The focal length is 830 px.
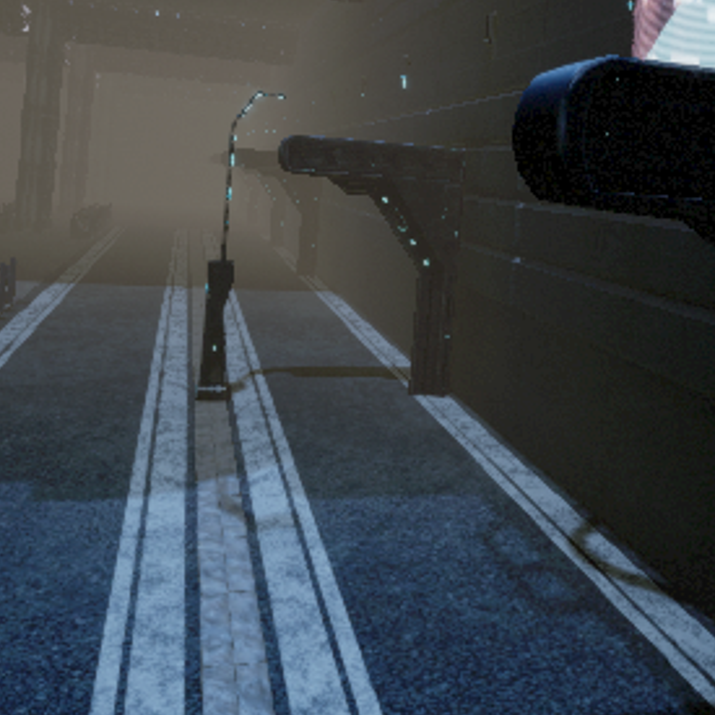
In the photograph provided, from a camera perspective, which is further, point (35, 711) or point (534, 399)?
point (534, 399)

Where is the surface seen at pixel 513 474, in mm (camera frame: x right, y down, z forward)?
(2378, 1629, 12953)

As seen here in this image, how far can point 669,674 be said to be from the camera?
8125 mm

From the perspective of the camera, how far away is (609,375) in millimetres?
10964

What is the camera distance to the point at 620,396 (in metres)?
10.7

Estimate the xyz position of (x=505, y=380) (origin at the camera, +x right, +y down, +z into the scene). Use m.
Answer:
(2.58, 0.30, 14.53)

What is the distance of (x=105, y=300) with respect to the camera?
83.9ft

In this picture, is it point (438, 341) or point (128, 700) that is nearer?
point (128, 700)

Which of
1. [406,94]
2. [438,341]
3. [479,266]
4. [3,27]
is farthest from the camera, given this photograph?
[3,27]

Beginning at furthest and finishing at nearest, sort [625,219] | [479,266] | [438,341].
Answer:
[438,341], [479,266], [625,219]

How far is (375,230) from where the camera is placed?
77.4 feet

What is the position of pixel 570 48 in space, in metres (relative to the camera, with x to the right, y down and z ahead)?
(3.26, -4.70, 11.79)

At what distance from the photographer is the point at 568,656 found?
8.35m

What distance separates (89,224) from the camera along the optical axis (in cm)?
4209

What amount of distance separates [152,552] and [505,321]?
23.3ft

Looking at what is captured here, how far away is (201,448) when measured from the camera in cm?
1330

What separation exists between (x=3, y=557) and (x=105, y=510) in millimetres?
1445

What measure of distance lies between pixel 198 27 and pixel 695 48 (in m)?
37.9

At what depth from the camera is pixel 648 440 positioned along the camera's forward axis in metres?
10.1

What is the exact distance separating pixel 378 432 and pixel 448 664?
21.6 ft

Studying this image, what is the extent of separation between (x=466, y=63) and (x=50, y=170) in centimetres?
3449

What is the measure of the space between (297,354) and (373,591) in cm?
1099
